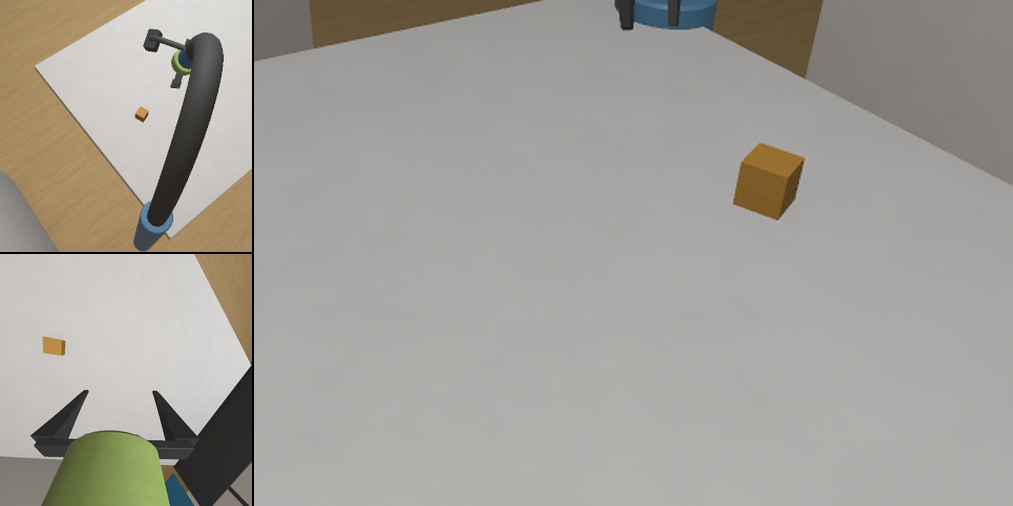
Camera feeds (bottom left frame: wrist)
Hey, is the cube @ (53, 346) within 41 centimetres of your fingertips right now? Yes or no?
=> yes
